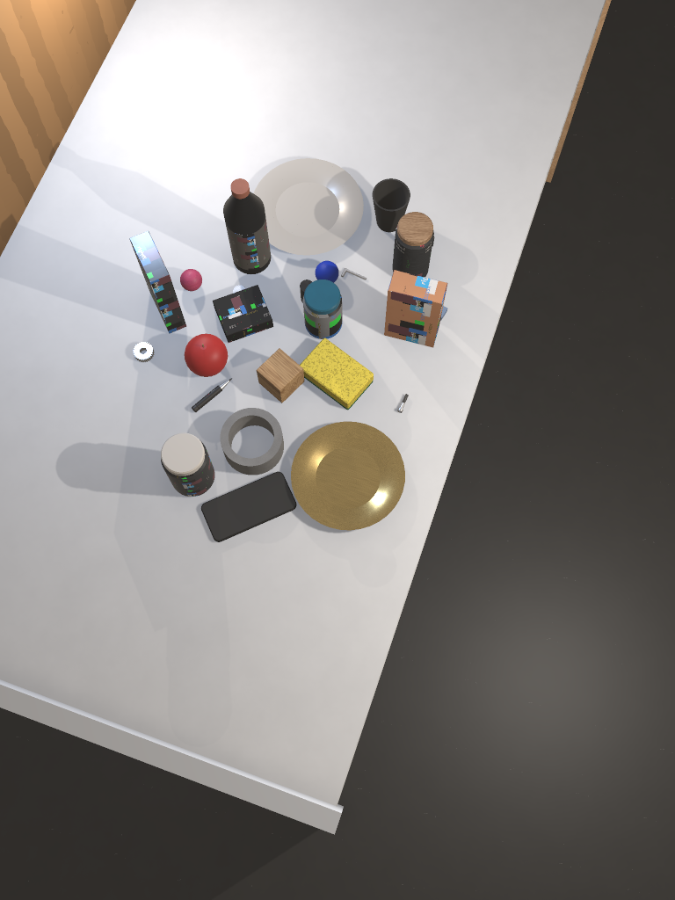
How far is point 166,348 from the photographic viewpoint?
1.758 meters

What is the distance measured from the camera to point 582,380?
2504mm

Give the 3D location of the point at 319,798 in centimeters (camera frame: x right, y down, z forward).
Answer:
(-2.7, 52.7, 150.7)

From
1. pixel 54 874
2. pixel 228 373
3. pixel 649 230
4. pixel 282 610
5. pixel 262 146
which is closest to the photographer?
pixel 282 610

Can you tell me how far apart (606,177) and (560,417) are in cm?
72.0

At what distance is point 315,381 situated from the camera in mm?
1706

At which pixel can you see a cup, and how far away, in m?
(390, 199), 1.818 m

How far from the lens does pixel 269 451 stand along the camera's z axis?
164.1cm

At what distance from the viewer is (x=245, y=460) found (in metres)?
1.637

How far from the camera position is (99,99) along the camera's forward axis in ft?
6.352

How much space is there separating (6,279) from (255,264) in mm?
456

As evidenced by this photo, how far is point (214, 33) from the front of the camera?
1987mm

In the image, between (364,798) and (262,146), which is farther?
(364,798)

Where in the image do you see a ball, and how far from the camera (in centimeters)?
(327, 271), 176.0 centimeters

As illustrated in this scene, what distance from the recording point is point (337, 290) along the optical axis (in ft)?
5.489

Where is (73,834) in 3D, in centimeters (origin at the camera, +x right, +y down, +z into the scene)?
(-57.2, 83.3, 215.8)

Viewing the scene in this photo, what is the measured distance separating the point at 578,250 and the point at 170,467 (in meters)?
1.504

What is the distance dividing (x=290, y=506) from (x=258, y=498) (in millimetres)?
55

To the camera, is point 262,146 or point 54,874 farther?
point 54,874
